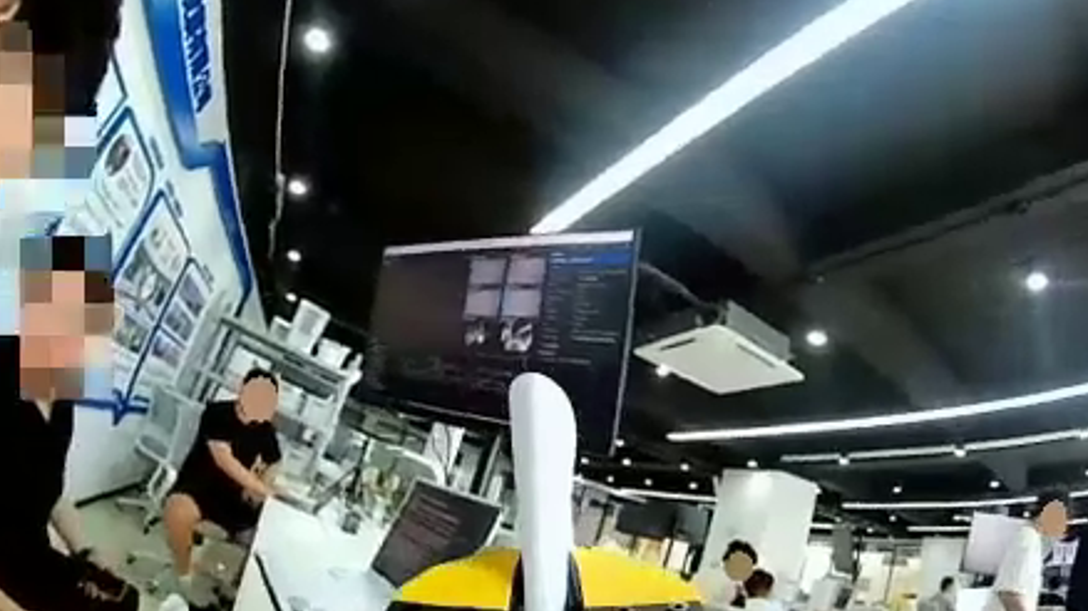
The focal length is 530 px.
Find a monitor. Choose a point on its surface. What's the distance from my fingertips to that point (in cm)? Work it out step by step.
Where the fingertips would meet: pixel (586, 531), depth ≈ 12.8 cm
Monitor: pixel (473, 314), depth ≈ 97.0 cm
Forward = object depth - fingertip depth = 97.0 - 12.8 = 84.2 cm
Right of the fingertips ≈ -14.1 cm
Down from the fingertips ≈ -6.1 cm
Distance = sqrt(forward^2 + right^2 + down^2) = sqrt(84.2^2 + (-14.1)^2 + (-6.1)^2) = 85.6 cm
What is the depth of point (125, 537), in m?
2.286
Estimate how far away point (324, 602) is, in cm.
67.9
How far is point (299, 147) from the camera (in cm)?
337.9
